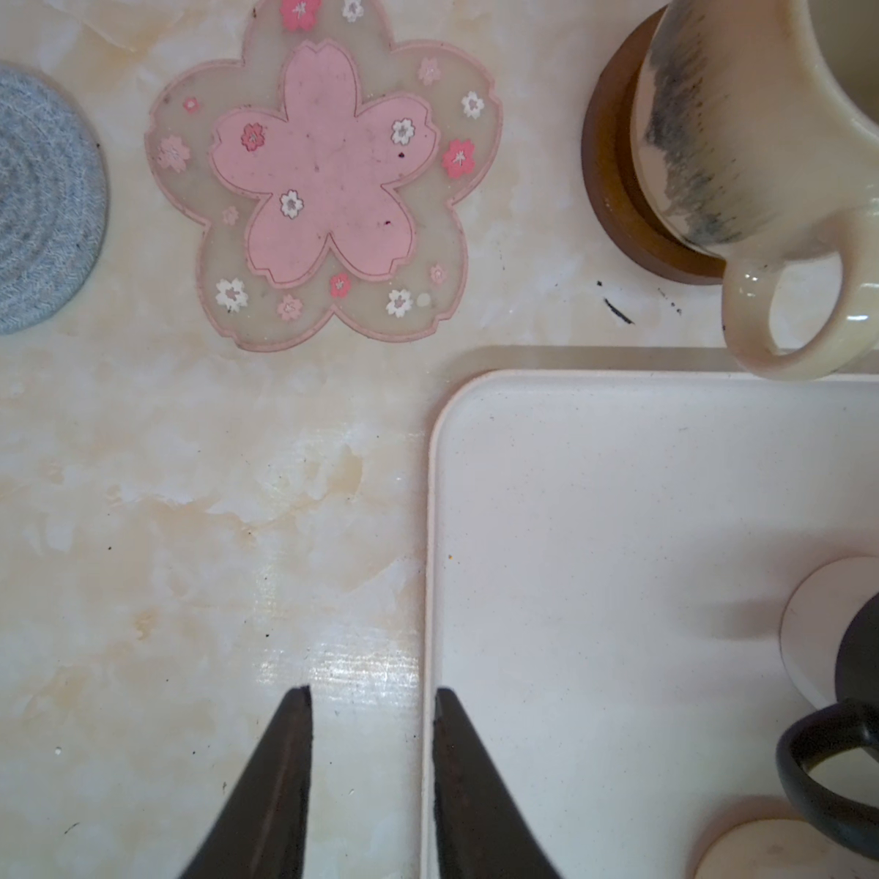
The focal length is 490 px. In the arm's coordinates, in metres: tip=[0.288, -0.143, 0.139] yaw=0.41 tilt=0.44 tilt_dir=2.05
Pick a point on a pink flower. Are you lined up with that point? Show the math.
Pink flower: pixel (325, 175)
Spot straight below the gripper: (375, 542)
Error right in the picture ≈ -0.021 m
Error up in the picture ≈ 0.152 m
Picture right, in the arm's axes = (cos(yaw), sin(yaw)) = (cos(0.41), sin(0.41)) = (0.917, 0.399)
Picture up, in the arm's axes = (-sin(yaw), cos(yaw)) = (-0.399, 0.917)
Move = error right × picture right + error up × picture up = -0.021 × (0.917, 0.399) + 0.152 × (-0.399, 0.917) = (-0.080, 0.131) m
Goal = tip + move = (0.288, -0.143) + (-0.080, 0.131) = (0.208, -0.012) m
Length of the move = √((-0.080)² + 0.131²) = 0.153 m
Lined up (within 0.02 m)? 0.153 ≥ 0.02, so no
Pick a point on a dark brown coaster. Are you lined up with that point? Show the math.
Dark brown coaster: pixel (610, 175)
Spot straight below the gripper: (375, 542)
Error right in the picture ≈ 0.097 m
Error up in the picture ≈ 0.146 m
Picture right, in the arm's axes = (cos(yaw), sin(yaw)) = (cos(0.41), sin(0.41)) = (0.917, 0.399)
Picture up, in the arm's axes = (-sin(yaw), cos(yaw)) = (-0.399, 0.917)
Move = error right × picture right + error up × picture up = 0.097 × (0.917, 0.399) + 0.146 × (-0.399, 0.917) = (0.031, 0.173) m
Goal = tip + move = (0.288, -0.143) + (0.031, 0.173) = (0.319, 0.030) m
Length of the move = √(0.031² + 0.173²) = 0.176 m
Lined up (within 0.02 m)? 0.176 ≥ 0.02, so no
